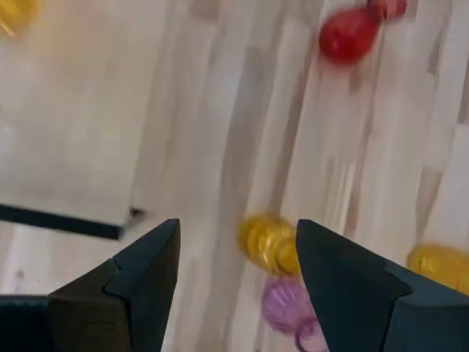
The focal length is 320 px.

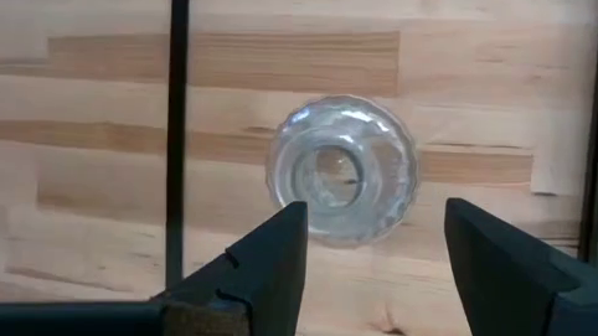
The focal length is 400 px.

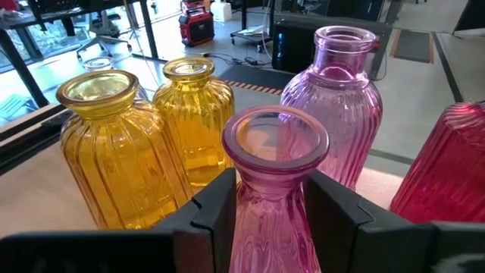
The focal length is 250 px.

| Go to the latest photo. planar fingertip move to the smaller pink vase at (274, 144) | right by 1 millimetre / up by 13 millimetres |
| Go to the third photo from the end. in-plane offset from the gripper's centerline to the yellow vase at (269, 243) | right by 44 millimetres / down by 111 millimetres |
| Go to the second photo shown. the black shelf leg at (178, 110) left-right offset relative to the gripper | left by 110 millimetres |
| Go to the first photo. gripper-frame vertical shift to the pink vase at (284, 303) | down by 192 millimetres |
